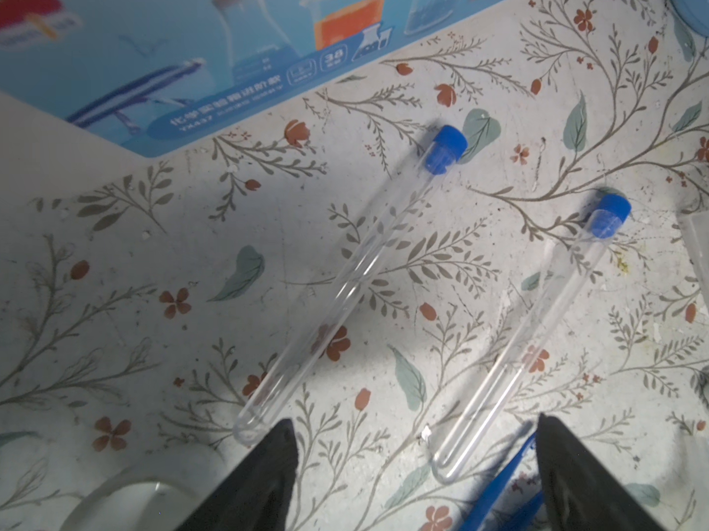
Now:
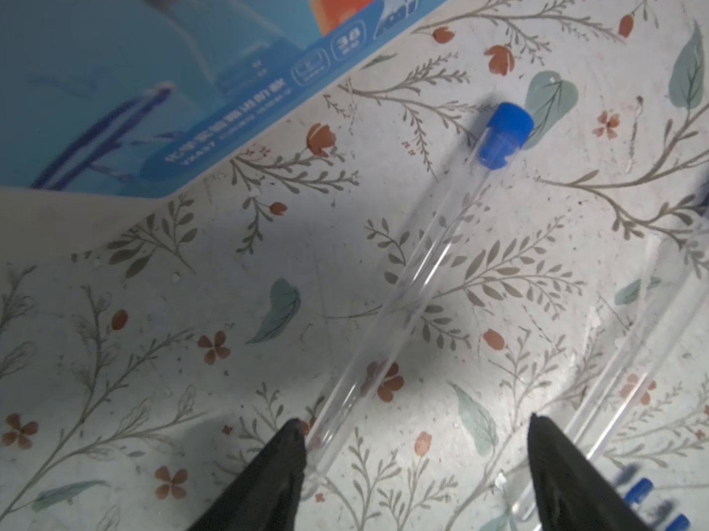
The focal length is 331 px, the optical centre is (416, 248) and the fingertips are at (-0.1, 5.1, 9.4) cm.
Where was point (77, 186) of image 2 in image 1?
[97, 127]
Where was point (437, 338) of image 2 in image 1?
[382, 307]
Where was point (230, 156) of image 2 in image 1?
[216, 133]
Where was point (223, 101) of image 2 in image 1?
[232, 83]
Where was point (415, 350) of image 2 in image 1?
[362, 317]
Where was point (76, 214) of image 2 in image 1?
[83, 154]
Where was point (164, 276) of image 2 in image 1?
[133, 232]
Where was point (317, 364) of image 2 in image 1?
[273, 324]
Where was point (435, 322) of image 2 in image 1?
[381, 294]
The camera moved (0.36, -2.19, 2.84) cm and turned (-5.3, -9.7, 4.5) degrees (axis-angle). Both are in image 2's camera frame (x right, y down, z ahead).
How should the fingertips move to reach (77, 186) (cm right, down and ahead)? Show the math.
Same point in image 1: (97, 127)
Lens distortion: small
With the camera's turn undone = (97, 127) rotated by (5.3, 9.7, -4.5) degrees = (175, 131)
Shift in x = 175 - 77 = 98 px
Pixels from centre = 175 - 416 = -241 px
Depth = (focal length × move right - pixels from centre × move ahead) / shift = (331 × 0.36 - (-241) × 2.84) / 98 = (119.16 - (-684.44)) / 98 = 803.6 / 98 = 8.2 cm
Right of the camera = (x - centre x) × depth / focal length = (77 - 416) × 8.2 / 331 = -8.4 cm
Down from the camera = (y - centre y) × depth / focal length = (186 - 248) × 8.2 / 331 = -1.5 cm
From the fingertips = (right, down, depth) - fingertips = (-8.4, -1.5, 8.2) - (-0.1, 5.1, 9.4) = (-8.3, -6.6, -1.2) cm
Is that point where the fingertips would close? no
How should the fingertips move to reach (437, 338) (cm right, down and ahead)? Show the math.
Same point in image 1: (382, 307)
Lens distortion: small
With the camera's turn undone = (382, 307) rotated by (5.3, 9.7, -4.5) degrees = (442, 276)
Shift in y = 276 - 338 = -62 px
Pixels from centre = 276 - 248 = 28 px
Depth = (focal length × move down - pixels from centre × move ahead) / shift = (331 × (-2.19) - 28 × 2.84) / (-62) = (-724.89 - 79.52) / (-62) = -804.41 / (-62) = 13.0 cm
Right of the camera ≈ 0.8 cm
Down from the camera ≈ 3.3 cm
From the fingertips = (right, down, depth) - fingertips = (0.8, 3.3, 13.0) - (-0.1, 5.1, 9.4) = (0.9, -1.8, 3.6) cm
Is that point where the fingertips would close? no
